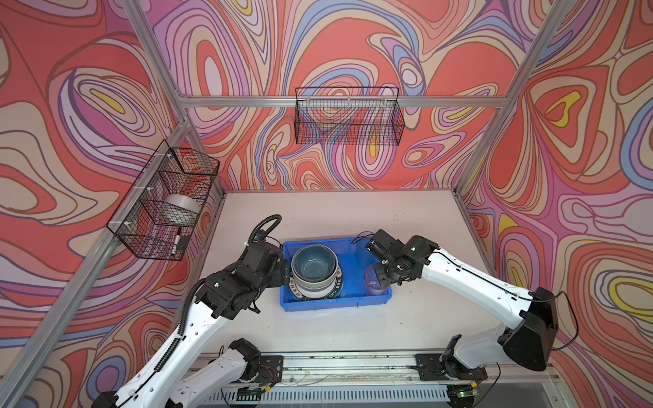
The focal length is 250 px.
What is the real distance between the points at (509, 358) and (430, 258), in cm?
24.0
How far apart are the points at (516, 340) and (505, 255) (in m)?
0.637
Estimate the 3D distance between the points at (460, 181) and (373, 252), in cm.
86.5
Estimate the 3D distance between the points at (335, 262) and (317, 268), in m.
0.079
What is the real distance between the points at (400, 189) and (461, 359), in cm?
83.4
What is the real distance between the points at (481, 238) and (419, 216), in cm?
28.6
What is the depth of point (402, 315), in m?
0.857
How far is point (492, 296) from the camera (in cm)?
44.4
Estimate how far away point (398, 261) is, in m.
0.559
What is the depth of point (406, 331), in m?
0.824
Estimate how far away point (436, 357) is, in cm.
76.1
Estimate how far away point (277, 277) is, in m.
0.633
